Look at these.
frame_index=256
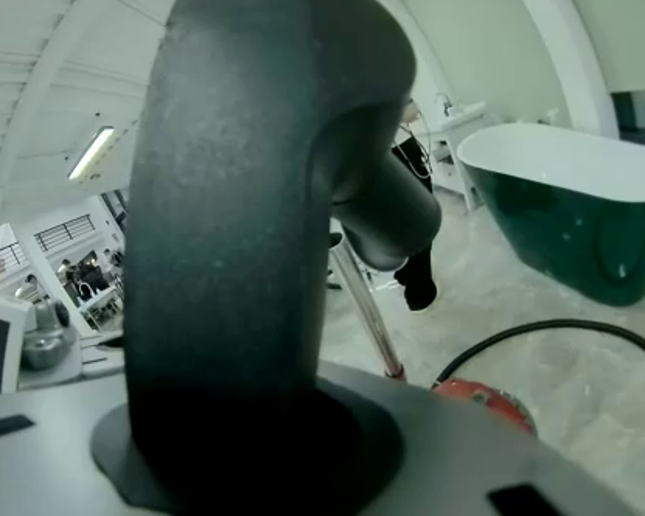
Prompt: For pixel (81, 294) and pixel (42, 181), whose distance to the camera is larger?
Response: Pixel (81, 294)

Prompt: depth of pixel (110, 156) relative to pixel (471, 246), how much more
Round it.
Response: Around 1.0 metres

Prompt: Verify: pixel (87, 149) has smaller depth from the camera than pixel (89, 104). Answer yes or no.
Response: No

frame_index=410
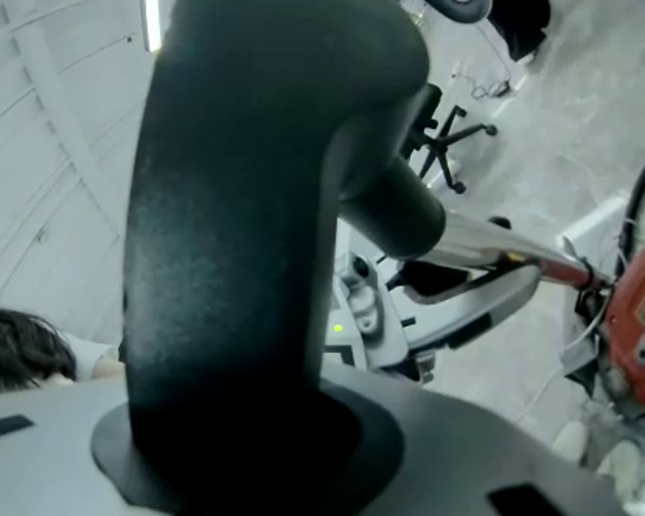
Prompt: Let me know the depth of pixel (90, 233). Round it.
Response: Around 1.8 metres

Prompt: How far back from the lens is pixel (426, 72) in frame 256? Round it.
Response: Around 2.1 metres

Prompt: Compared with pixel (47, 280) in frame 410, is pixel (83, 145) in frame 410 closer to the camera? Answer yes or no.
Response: Yes

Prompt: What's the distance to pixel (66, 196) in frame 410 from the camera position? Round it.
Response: Around 1.3 metres

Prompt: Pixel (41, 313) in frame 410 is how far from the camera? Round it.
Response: Around 1.3 metres

